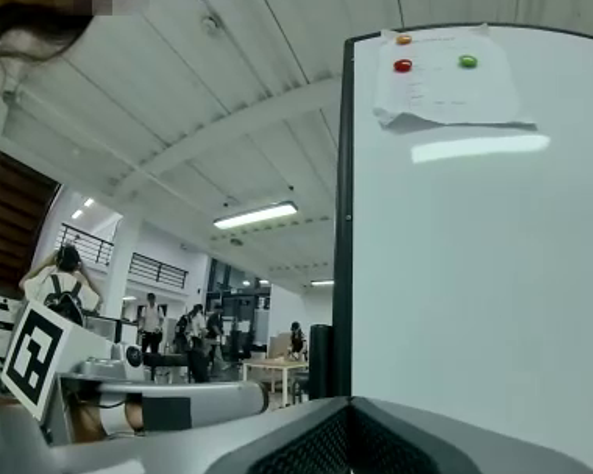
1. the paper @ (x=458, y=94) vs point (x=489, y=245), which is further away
The paper @ (x=458, y=94)
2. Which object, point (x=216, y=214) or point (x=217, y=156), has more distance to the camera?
Point (x=216, y=214)
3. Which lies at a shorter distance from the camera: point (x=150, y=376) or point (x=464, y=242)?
Point (x=464, y=242)
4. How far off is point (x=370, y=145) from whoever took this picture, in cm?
Roughly 25.8 cm
